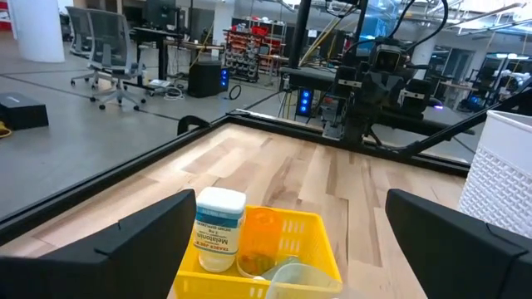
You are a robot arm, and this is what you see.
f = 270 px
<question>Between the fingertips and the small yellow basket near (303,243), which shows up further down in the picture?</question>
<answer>the small yellow basket near (303,243)</answer>
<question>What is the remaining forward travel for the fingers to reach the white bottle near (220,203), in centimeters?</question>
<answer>13.0</answer>
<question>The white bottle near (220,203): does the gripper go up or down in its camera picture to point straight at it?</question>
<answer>down</answer>
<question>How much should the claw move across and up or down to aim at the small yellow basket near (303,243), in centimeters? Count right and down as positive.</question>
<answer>[3.1, 15.2]</answer>
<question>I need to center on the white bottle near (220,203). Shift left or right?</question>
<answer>left</answer>
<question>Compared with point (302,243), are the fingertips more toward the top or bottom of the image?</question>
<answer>top</answer>
